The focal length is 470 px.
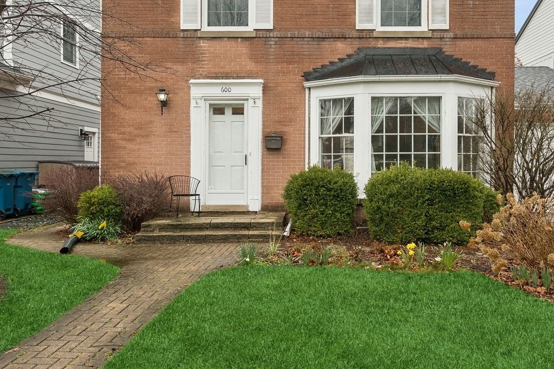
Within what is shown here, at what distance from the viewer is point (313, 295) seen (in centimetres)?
508

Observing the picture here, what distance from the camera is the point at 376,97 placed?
8.72m

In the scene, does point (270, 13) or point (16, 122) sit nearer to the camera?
point (270, 13)

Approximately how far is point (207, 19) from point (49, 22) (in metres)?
4.47

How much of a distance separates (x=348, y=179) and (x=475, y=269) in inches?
108

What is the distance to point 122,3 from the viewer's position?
32.5ft

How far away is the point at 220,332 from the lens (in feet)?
14.0

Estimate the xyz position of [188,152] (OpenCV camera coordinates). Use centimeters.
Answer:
(-181, -68, 1000)

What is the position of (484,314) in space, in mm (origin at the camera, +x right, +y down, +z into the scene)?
(1970, 1229, 4398)

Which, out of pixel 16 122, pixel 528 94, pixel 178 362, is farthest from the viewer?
pixel 16 122

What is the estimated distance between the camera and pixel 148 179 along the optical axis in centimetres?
969

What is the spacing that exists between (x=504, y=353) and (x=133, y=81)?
8630 mm

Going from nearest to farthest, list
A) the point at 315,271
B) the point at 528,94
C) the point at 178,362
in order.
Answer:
the point at 178,362
the point at 315,271
the point at 528,94

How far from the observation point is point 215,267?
6.62 m

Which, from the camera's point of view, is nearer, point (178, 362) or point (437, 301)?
point (178, 362)

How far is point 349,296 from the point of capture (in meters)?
5.02

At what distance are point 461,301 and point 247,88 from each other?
21.1 ft

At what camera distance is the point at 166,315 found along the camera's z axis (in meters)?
4.71

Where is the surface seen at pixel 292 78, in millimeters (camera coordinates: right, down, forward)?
(330, -2206, 9694)

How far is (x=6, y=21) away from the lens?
4.86m

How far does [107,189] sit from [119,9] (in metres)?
3.83

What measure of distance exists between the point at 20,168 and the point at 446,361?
497 inches
